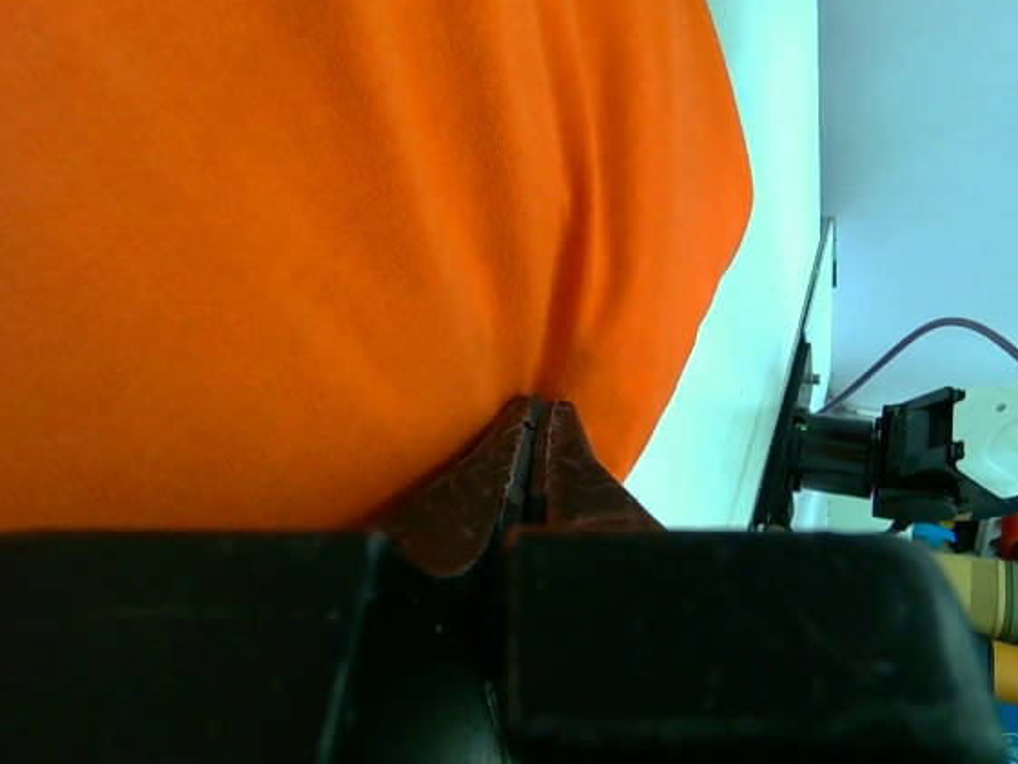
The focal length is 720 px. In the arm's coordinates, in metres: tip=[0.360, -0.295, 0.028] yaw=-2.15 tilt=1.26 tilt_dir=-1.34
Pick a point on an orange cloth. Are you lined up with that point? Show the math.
Orange cloth: at (369, 166)
Spot straight below the gripper: (541, 415)
Gap right in the picture ≈ -0.051 m
Gap up in the picture ≈ 0.047 m
Picture right, in the arm's axes = (cos(yaw), sin(yaw)) = (cos(-2.15), sin(-2.15)) = (-0.547, -0.837)
Picture up, in the arm's axes = (-sin(yaw), cos(yaw)) = (0.837, -0.547)
Move = gap right · picture right + gap up · picture up = -0.051 · (-0.547, -0.837) + 0.047 · (0.837, -0.547) = (0.067, 0.017) m
Target = tip + move = (0.360, -0.295) + (0.067, 0.017) = (0.427, -0.278) m
Length of the move = √(0.067² + 0.017²) = 0.069 m
Lined up (within 0.02 m)? 0.069 ≥ 0.02, so no
